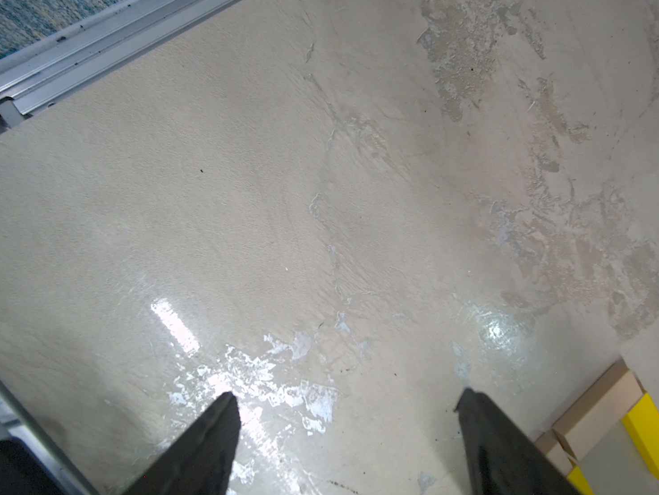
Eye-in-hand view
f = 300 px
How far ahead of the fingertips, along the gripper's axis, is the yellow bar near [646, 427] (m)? 0.116m
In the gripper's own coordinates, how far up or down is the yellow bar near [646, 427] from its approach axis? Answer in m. 0.191m down
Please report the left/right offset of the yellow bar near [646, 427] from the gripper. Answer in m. 0.272m to the right
